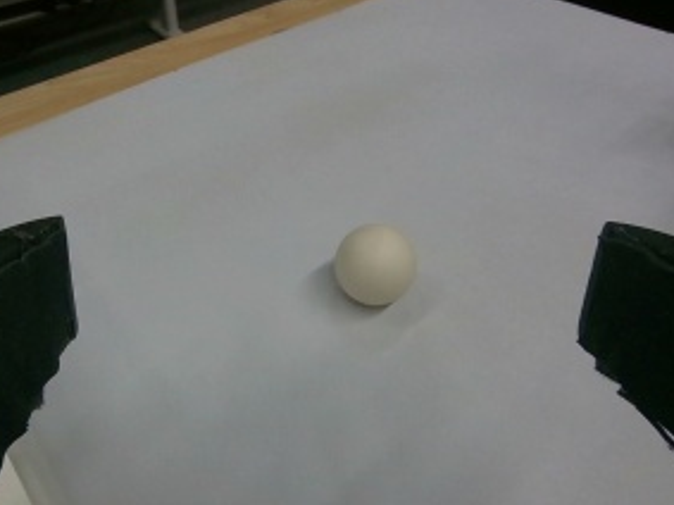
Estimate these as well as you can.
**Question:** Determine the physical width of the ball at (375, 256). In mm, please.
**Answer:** 38 millimetres

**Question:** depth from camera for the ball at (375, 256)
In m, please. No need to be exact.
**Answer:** 0.24 metres

